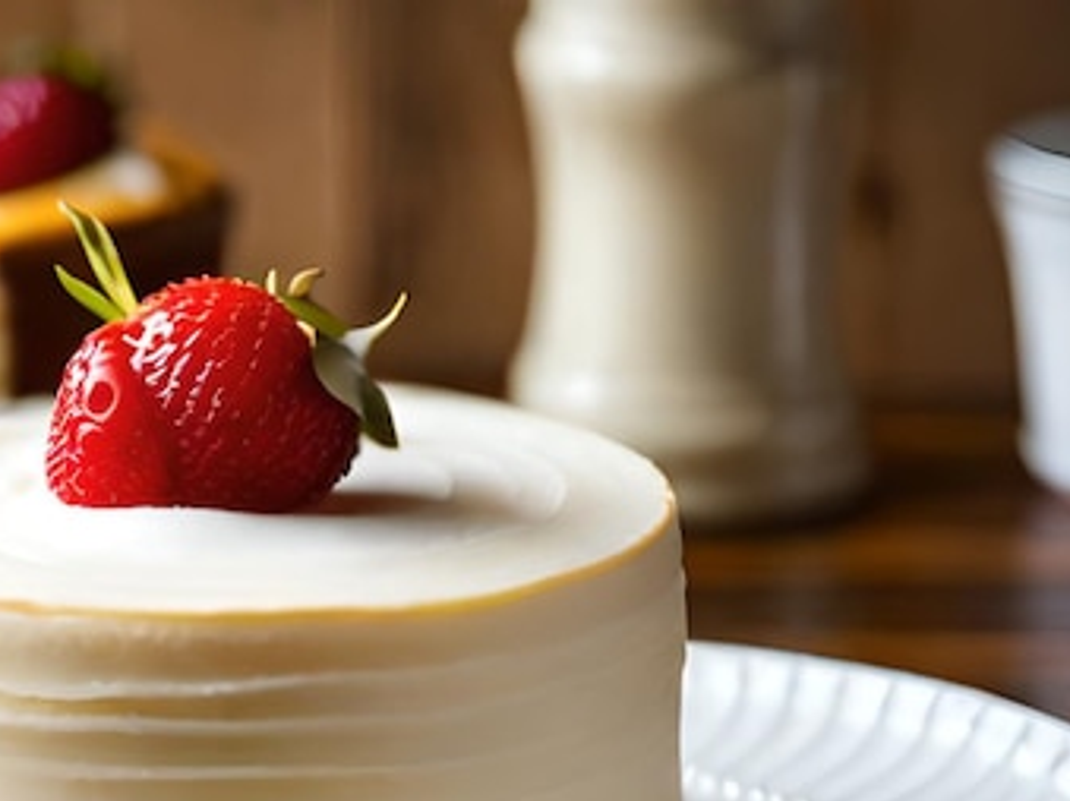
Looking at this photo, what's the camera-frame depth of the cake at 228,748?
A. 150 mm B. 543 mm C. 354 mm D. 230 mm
B
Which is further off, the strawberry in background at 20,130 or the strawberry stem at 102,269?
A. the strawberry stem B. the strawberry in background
B
